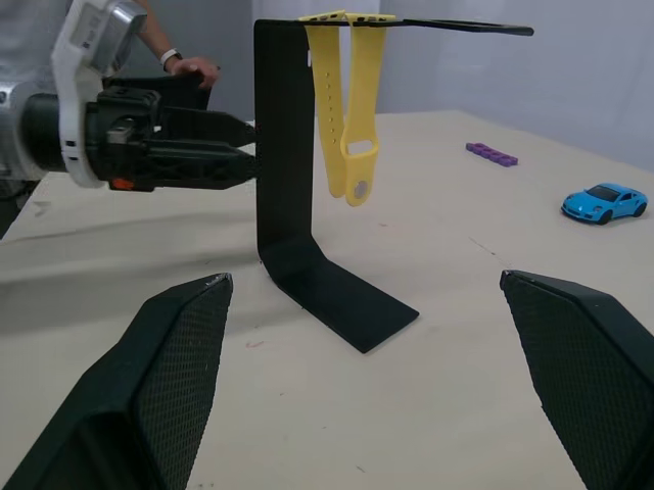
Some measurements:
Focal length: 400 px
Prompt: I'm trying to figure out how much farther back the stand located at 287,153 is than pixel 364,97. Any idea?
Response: approximately 0.084 m

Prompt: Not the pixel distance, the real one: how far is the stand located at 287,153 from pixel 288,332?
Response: approximately 0.120 m

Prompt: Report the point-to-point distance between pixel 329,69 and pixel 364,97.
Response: approximately 0.040 m

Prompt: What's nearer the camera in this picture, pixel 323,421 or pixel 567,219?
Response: pixel 323,421

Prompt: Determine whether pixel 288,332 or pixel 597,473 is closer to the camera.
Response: pixel 597,473

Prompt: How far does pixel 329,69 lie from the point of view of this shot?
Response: approximately 0.219 m

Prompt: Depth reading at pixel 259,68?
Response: approximately 0.240 m

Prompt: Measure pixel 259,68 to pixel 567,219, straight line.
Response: approximately 0.352 m

